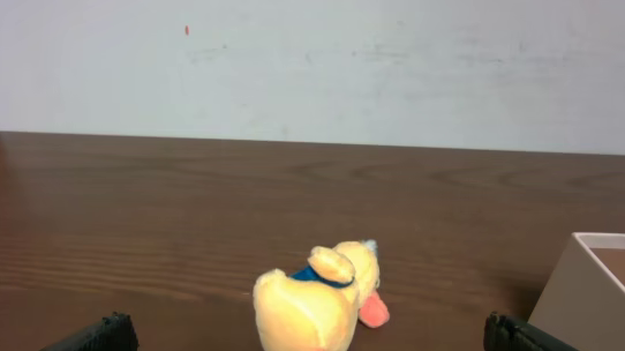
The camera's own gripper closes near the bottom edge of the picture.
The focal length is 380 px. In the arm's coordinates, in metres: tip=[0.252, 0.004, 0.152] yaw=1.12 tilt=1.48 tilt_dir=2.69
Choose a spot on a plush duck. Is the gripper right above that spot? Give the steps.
Plush duck: pixel (310, 304)
Where the gripper would land: below the image
Gap right in the image ≈ 0.005 m
Gap up in the image ≈ 0.105 m
Image right, in the arm's axes = (cos(yaw), sin(yaw)) = (cos(1.12), sin(1.12)) = (0.436, 0.900)
Image up, in the arm's axes = (-sin(yaw), cos(yaw)) = (-0.900, 0.436)
Move = gap right * image right + gap up * image up = 0.005 * (0.436, 0.900) + 0.105 * (-0.900, 0.436) = (-0.092, 0.050) m
Target = tip + move = (0.252, 0.004) + (-0.092, 0.050) = (0.160, 0.054) m
Length of the move = sqrt((-0.092)^2 + 0.050^2) = 0.105 m
Lined up (within 0.02 m)? 0.105 >= 0.02, so no
